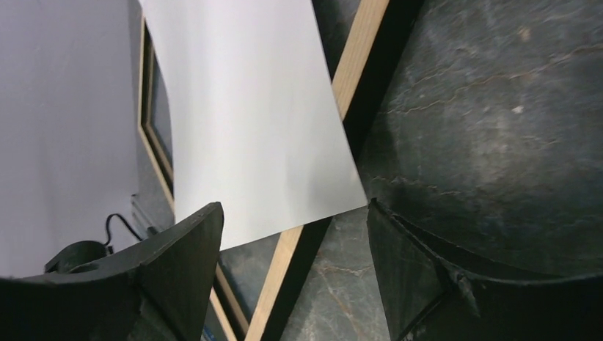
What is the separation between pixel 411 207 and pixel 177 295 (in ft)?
0.33

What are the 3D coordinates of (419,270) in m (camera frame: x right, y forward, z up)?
(0.032, 0.086, -0.027)

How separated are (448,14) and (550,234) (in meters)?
0.09

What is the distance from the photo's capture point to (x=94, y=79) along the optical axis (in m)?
0.67

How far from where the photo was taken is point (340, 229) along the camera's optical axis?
181 millimetres

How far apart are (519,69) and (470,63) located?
0.02 metres

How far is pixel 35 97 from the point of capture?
62.2 centimetres

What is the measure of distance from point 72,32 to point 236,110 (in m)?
0.61

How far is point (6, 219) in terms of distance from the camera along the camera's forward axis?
2.047ft

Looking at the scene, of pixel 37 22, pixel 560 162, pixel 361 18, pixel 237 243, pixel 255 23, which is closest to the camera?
pixel 560 162

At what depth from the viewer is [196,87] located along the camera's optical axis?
319 mm

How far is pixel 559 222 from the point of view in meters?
0.10

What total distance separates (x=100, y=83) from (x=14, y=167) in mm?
235

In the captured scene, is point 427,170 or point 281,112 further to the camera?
point 281,112

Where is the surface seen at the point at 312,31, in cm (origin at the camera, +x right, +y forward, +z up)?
(0.6, 17.9, 7.8)

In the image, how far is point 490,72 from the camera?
0.11 meters

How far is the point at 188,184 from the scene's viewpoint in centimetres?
35.5

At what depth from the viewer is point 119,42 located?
27.18 inches

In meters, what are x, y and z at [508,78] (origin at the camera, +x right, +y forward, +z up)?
(0.070, 0.108, 0.031)

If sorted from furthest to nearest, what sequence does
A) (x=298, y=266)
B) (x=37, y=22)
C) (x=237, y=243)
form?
1. (x=37, y=22)
2. (x=237, y=243)
3. (x=298, y=266)

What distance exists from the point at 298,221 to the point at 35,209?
0.72 meters

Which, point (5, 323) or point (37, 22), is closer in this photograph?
point (5, 323)

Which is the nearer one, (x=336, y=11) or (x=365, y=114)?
(x=365, y=114)
